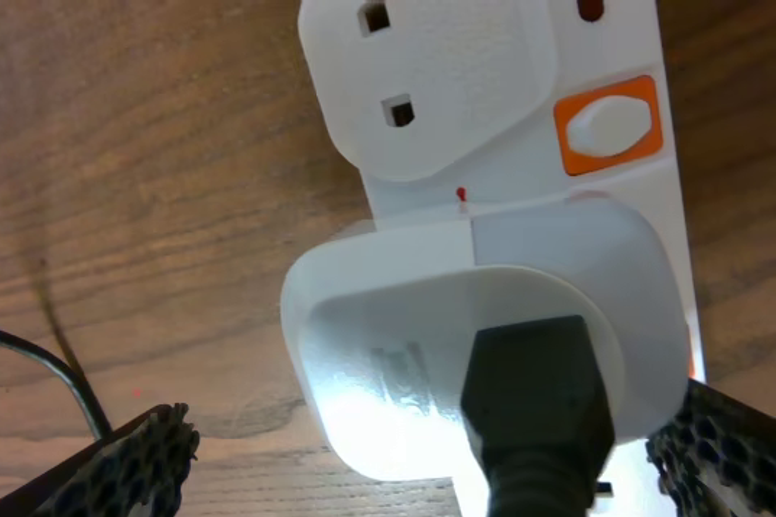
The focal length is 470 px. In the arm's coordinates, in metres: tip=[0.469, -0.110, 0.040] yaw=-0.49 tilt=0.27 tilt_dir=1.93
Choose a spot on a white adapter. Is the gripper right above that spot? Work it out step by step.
White adapter: pixel (421, 347)
Going straight down, the gripper lands at: (400, 429)
Offset right in the image ≈ 0.007 m
Offset up in the image ≈ 0.024 m
Image right, in the arm's axes = (cos(yaw), sin(yaw)) = (cos(-0.49), sin(-0.49)) = (0.882, -0.471)
Image up, in the arm's axes = (-sin(yaw), cos(yaw)) = (0.471, 0.882)
Move = offset right * image right + offset up * image up = 0.007 * (0.882, -0.471) + 0.024 * (0.471, 0.882) = (0.017, 0.018) m
Target = tip + move = (0.469, -0.110) + (0.017, 0.018) = (0.486, -0.092) m
Distance to move = sqrt(0.017^2 + 0.018^2) = 0.025 m
Lined up (within 0.02 m)? 0.025 >= 0.02, so no
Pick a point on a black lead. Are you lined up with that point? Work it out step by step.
Black lead: pixel (529, 397)
Going straight down, the gripper lands at: (400, 429)
Offset right in the image ≈ 0.022 m
Offset up in the image ≈ 0.029 m
Image right, in the arm's axes = (cos(yaw), sin(yaw)) = (cos(-0.49), sin(-0.49)) = (0.882, -0.471)
Image up, in the arm's axes = (-sin(yaw), cos(yaw)) = (0.471, 0.882)
Move = offset right * image right + offset up * image up = 0.022 * (0.882, -0.471) + 0.029 * (0.471, 0.882) = (0.033, 0.015) m
Target = tip + move = (0.469, -0.110) + (0.033, 0.015) = (0.502, -0.095) m
Distance to move = sqrt(0.033^2 + 0.015^2) = 0.036 m
Lined up (within 0.02 m)? 0.036 >= 0.02, so no
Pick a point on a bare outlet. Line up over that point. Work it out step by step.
Bare outlet: pixel (421, 87)
Going straight down, the gripper lands at: (400, 429)
Offset right in the image ≈ 0.001 m
Offset up in the image ≈ 0.066 m
Image right, in the arm's axes = (cos(yaw), sin(yaw)) = (cos(-0.49), sin(-0.49)) = (0.882, -0.471)
Image up, in the arm's axes = (-sin(yaw), cos(yaw)) = (0.471, 0.882)
Move = offset right * image right + offset up * image up = 0.001 * (0.882, -0.471) + 0.066 * (0.471, 0.882) = (0.032, 0.058) m
Target = tip + move = (0.469, -0.110) + (0.032, 0.058) = (0.501, -0.052) m
Distance to move = sqrt(0.032^2 + 0.058^2) = 0.066 m
Lined up to begin with (within 0.02 m)? 0.066 >= 0.02, so no
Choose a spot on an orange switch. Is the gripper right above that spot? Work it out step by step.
Orange switch: pixel (609, 123)
Going straight down, the gripper lands at: (400, 429)
Offset right in the image ≈ 0.037 m
Offset up in the image ≈ 0.060 m
Image right, in the arm's axes = (cos(yaw), sin(yaw)) = (cos(-0.49), sin(-0.49)) = (0.882, -0.471)
Image up, in the arm's axes = (-sin(yaw), cos(yaw)) = (0.471, 0.882)
Move = offset right * image right + offset up * image up = 0.037 * (0.882, -0.471) + 0.060 * (0.471, 0.882) = (0.061, 0.035) m
Target = tip + move = (0.469, -0.110) + (0.061, 0.035) = (0.530, -0.075) m
Distance to move = sqrt(0.061^2 + 0.035^2) = 0.070 m
Lined up (within 0.02 m)? 0.070 >= 0.02, so no
